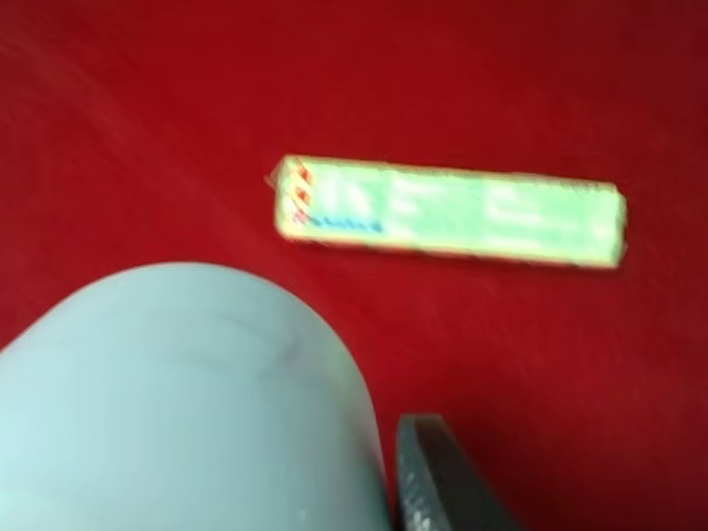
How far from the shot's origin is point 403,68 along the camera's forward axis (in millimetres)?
337

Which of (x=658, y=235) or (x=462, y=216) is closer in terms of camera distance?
(x=462, y=216)

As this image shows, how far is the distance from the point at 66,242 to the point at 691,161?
249mm

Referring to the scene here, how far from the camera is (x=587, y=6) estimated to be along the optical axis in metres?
0.340

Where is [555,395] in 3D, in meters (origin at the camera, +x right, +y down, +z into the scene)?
(0.081, 0.052, 0.349)

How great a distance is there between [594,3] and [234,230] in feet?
0.547

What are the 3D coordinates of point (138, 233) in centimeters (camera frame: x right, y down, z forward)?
(-8.4, -1.3, 33.5)

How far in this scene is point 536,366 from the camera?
0.348 m

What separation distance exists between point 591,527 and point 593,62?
187 millimetres

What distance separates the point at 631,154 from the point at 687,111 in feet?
0.090

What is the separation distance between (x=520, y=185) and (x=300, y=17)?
0.107 m

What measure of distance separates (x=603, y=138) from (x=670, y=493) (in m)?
0.147

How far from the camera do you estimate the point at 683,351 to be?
13.83 inches

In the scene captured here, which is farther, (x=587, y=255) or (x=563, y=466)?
(x=563, y=466)

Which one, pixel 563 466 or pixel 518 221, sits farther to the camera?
pixel 563 466

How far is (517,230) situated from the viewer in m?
0.327

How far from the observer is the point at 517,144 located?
342 millimetres

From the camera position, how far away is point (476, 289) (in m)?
0.344

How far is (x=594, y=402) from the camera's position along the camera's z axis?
350mm

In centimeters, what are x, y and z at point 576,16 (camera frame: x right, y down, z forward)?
(8.7, -9.8, 34.0)

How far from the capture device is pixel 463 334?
0.345 metres
